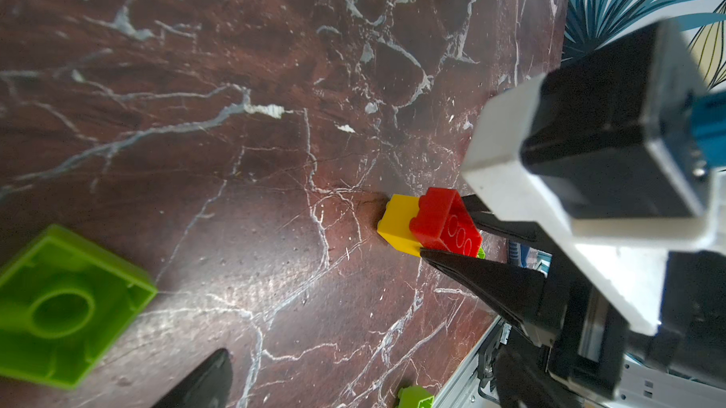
**Is the separation between the yellow brick at x=403, y=204 and the tool tip below 9 cm? Format: JSON**
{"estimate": false}

**Euclidean distance, fingertips → the square lime-green brick at x=64, y=297 in cm? Format: JSON**
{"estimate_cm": 9.7}

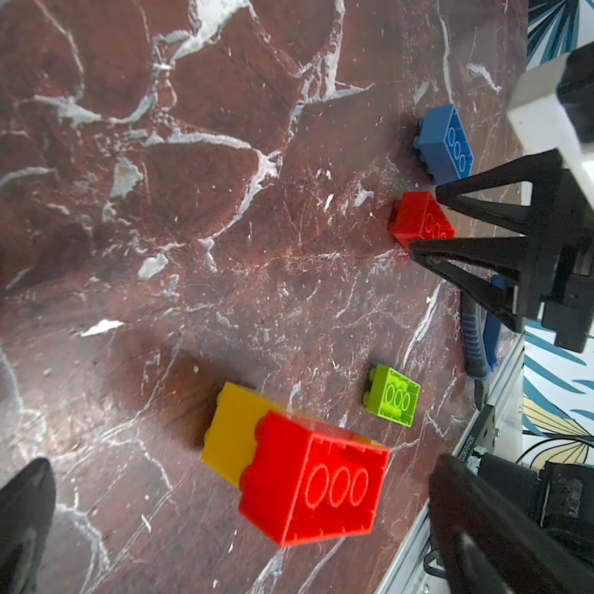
**Is the separation between the square lime-green brick at x=392, y=395 and the tool tip below 10 cm? Format: JSON**
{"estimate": false}

**Euclidean distance, fingertips → the yellow brick at x=241, y=407 in cm? Format: JSON**
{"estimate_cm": 6.4}

